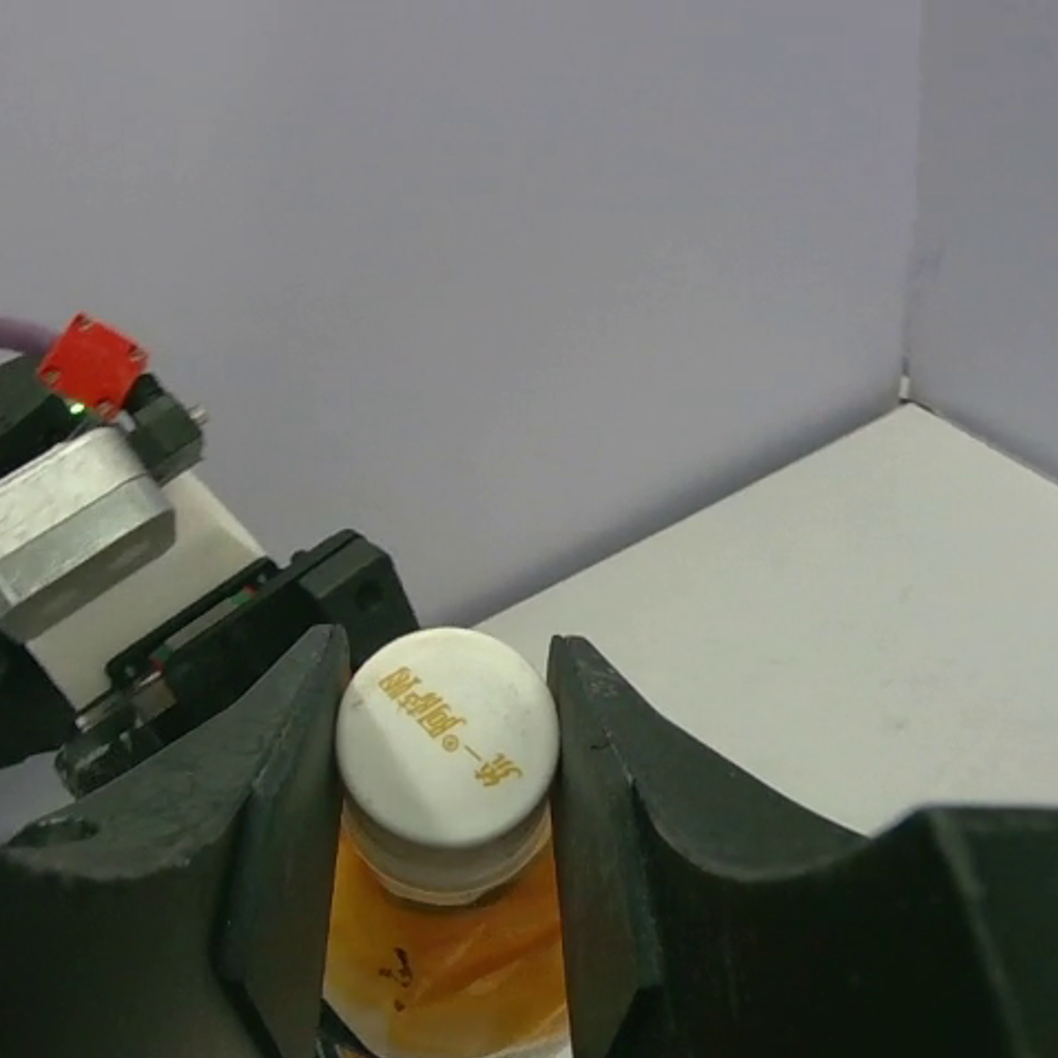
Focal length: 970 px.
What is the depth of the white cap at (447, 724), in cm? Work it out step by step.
Actual size ~ 3.7 cm
Edge pixels: (447, 629), (447, 901)
Size in the image = 901 - 629 = 272 px
Distance = focal length * actual size / size in the image = 970 * 3.7 / 272 = 13.2 cm
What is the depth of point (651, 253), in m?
0.752
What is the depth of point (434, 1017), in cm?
14.4
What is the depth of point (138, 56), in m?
0.532
